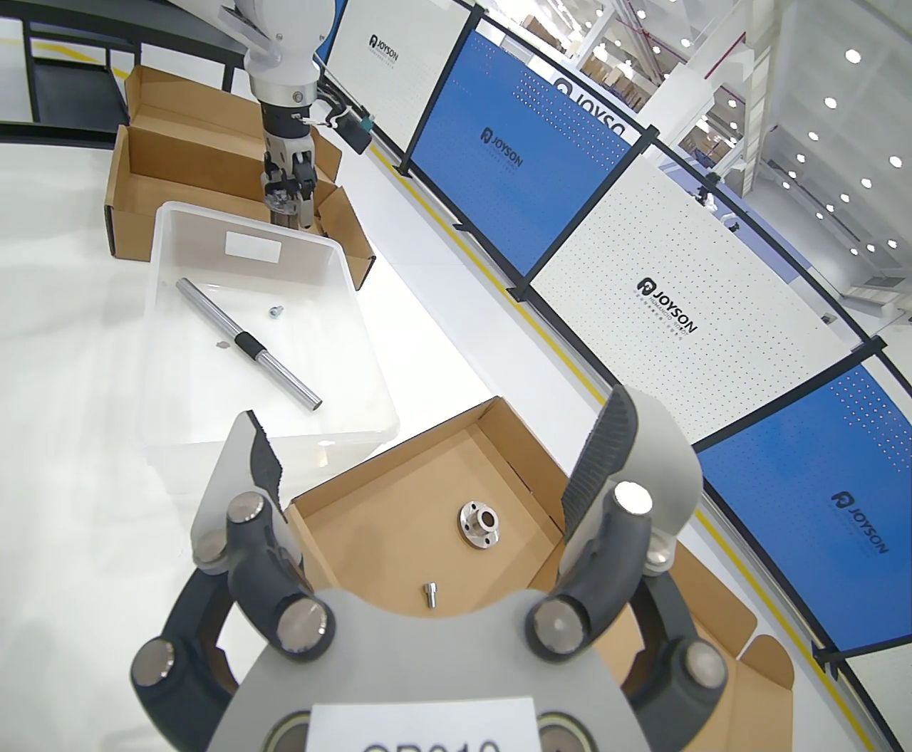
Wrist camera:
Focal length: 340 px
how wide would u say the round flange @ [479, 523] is 4.6 centimeters
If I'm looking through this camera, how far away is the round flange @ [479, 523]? 37.3 centimeters
